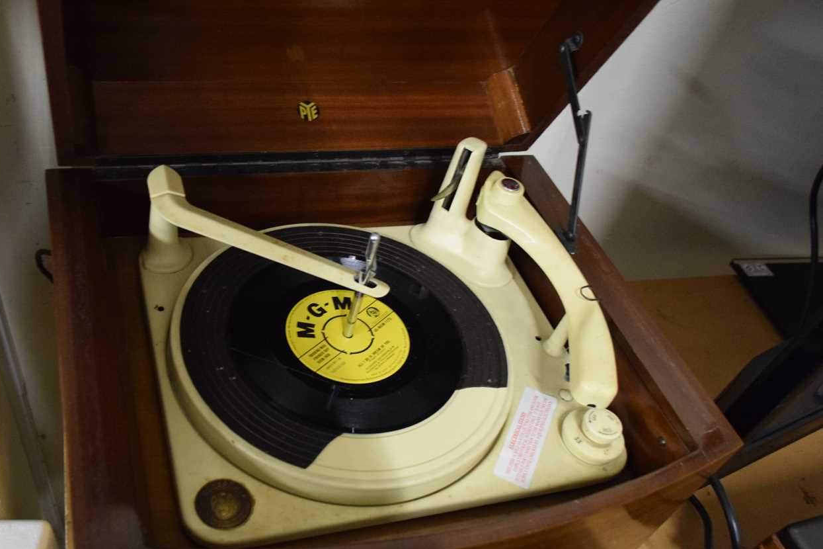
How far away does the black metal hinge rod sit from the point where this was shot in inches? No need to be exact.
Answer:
28
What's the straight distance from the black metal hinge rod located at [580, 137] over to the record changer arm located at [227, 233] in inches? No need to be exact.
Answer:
11
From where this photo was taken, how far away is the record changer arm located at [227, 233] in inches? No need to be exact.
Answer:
25
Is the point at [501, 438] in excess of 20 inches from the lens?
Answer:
yes
